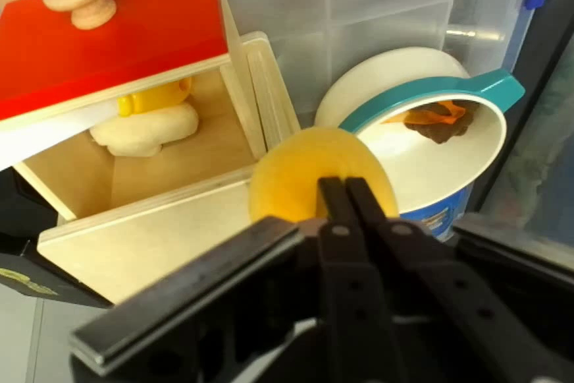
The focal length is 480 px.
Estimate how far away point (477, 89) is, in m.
0.305
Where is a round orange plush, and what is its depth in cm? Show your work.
Pixel: (323, 152)
Edge pixels: (252, 177), (383, 170)
Size in the image = sqrt((383 - 252)^2 + (177 - 170)^2) = 131 px
True size: about 4.9 cm
Distance from the camera = focal length * true size / size in the image = 480 * 4.9 / 131 = 18.0 cm
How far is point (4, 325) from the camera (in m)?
1.320
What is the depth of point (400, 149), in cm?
39.5
